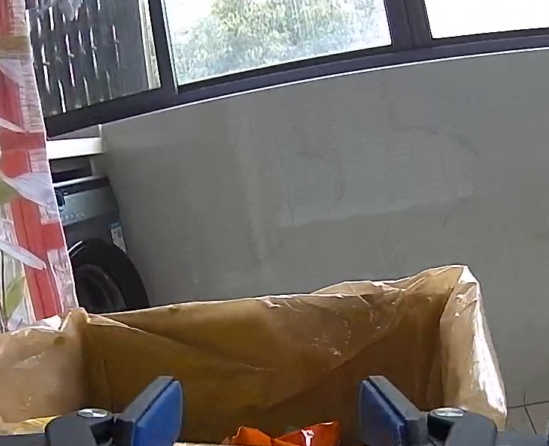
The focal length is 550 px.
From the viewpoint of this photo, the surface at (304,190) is 1.50 m away.
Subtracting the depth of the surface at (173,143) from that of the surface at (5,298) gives -0.79 m.
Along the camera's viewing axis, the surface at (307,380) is 0.36 m out.
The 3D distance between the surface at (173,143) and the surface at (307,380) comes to 1.28 m.
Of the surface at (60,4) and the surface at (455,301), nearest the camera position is the surface at (455,301).
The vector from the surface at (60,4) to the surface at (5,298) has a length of 1.24 m.
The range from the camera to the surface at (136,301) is 1.49 m.
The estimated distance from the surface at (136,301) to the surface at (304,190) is 0.55 m.
